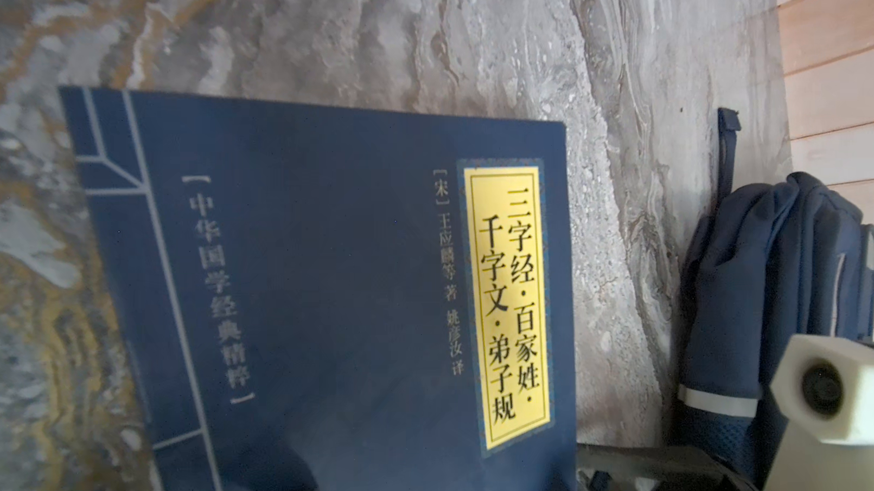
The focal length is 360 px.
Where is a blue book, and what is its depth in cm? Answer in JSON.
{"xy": [336, 253], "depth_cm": 9.4}
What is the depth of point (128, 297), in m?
0.073
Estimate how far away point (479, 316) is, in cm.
12.2
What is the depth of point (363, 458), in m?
0.103
